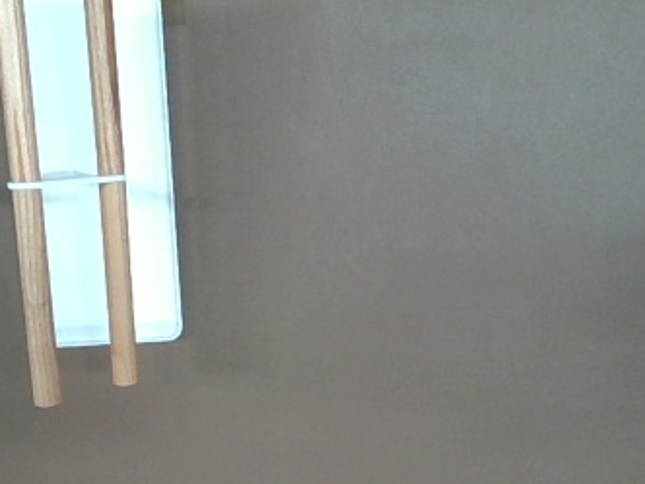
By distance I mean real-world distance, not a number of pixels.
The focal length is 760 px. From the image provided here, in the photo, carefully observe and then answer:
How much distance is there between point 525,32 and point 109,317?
1.107 feet

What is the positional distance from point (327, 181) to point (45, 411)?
258mm

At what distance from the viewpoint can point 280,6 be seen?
20.18 inches

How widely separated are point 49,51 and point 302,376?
0.280 metres

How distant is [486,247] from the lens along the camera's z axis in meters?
0.556

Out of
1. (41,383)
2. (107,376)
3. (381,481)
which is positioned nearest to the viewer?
(41,383)

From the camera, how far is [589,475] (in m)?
0.593

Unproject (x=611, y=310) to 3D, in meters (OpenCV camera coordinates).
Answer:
(0.212, 0.052, 0.578)

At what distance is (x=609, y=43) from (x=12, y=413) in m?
0.489

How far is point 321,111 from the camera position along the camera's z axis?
525 mm

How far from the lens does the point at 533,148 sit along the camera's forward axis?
55.3cm

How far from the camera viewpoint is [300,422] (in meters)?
0.549

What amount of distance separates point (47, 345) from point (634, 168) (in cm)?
42.1

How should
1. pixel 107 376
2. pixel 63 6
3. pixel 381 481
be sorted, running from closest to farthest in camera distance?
1. pixel 63 6
2. pixel 107 376
3. pixel 381 481

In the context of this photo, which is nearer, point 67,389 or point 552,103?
point 67,389

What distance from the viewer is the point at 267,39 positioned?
1.683ft

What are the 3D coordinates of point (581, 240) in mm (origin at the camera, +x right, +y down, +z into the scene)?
(185, 0, 567)

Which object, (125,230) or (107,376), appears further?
(107,376)

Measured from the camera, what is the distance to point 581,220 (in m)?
0.565

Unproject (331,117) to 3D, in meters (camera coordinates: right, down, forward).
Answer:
(0.004, -0.083, 0.526)

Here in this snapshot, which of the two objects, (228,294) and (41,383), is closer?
(41,383)

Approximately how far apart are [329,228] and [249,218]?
0.056 meters

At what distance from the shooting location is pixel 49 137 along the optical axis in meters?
0.493
